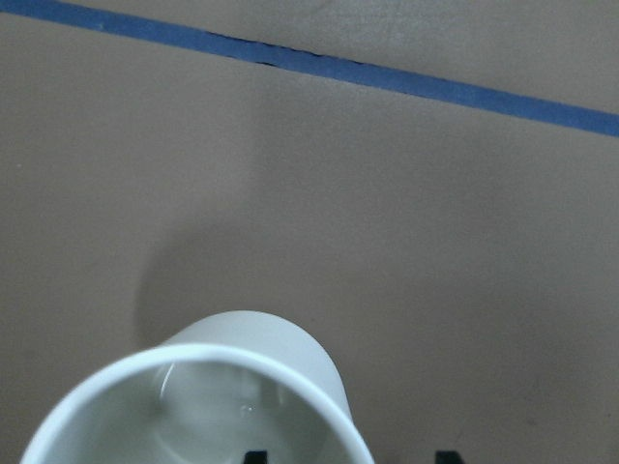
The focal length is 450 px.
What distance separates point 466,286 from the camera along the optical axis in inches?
7.84

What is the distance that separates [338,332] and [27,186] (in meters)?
0.153

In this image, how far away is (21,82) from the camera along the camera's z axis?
0.656 ft

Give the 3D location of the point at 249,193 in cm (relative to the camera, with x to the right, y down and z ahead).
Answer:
(-2.8, -1.6, 20.0)

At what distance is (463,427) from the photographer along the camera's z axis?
0.198 meters

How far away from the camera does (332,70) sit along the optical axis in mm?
201

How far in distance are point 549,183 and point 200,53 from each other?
0.167m

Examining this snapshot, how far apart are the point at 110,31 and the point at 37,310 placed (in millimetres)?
129

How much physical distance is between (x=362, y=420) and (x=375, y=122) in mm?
133

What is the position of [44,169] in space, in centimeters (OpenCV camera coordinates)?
(-11.9, -2.7, 19.9)

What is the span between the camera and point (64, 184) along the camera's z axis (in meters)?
0.199

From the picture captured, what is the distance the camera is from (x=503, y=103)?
201mm

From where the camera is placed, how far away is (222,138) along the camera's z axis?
0.656ft

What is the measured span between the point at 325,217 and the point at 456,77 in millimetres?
86

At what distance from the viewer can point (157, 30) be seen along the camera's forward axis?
20.1 centimetres

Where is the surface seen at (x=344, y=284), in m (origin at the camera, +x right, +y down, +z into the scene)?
(0.015, 0.024, 0.199)

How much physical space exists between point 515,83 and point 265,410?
0.603 ft

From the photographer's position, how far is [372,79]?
0.658 ft
